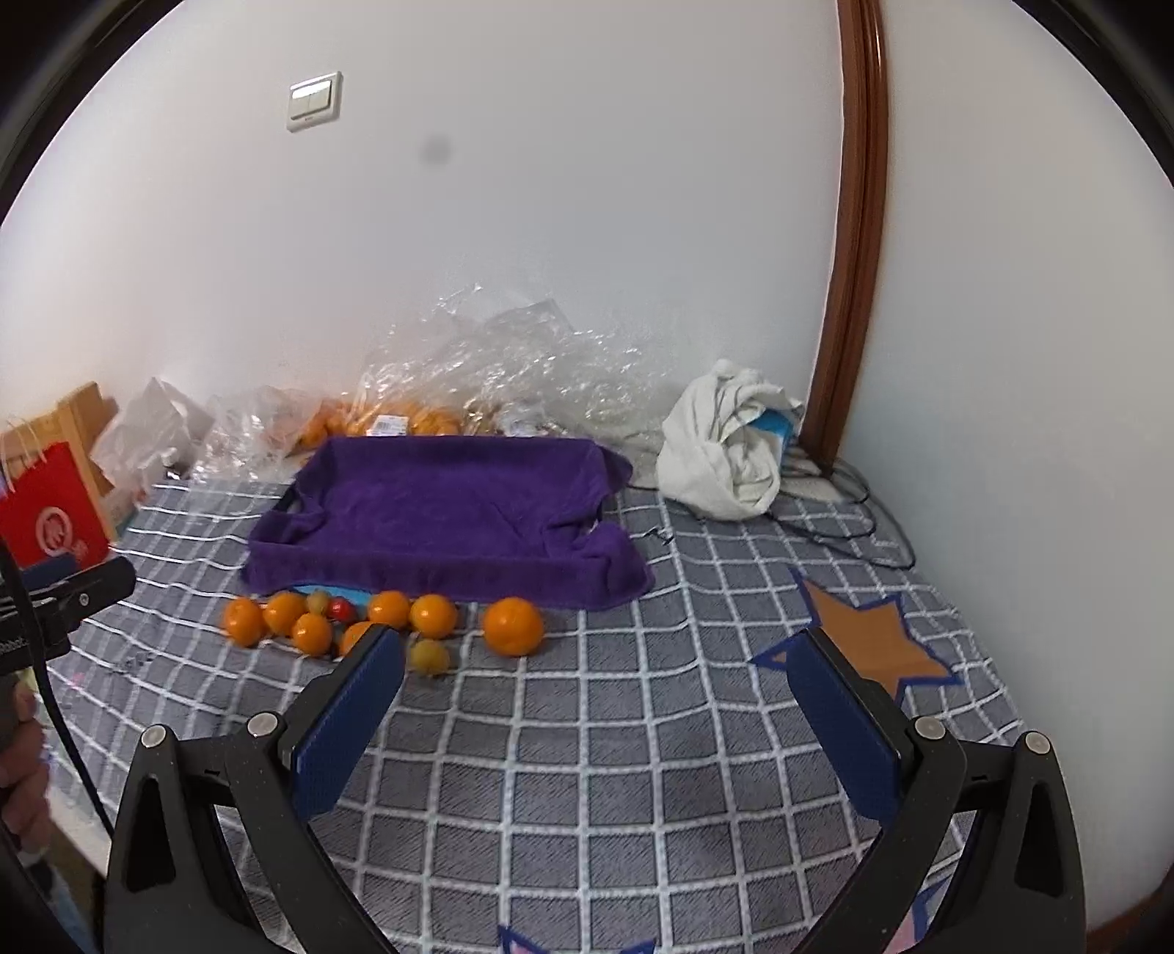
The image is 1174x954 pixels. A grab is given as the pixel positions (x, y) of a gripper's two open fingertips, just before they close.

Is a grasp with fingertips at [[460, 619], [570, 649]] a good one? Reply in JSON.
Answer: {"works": true}

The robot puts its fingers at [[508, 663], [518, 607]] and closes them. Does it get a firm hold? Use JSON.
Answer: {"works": true}

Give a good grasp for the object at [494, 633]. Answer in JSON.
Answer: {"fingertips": [[457, 622], [575, 641]]}

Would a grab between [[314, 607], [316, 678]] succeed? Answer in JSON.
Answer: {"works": false, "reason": "blocked"}

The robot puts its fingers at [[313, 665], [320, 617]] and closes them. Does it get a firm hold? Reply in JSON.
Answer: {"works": true}

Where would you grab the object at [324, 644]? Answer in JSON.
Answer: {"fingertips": [[283, 644], [349, 635]]}

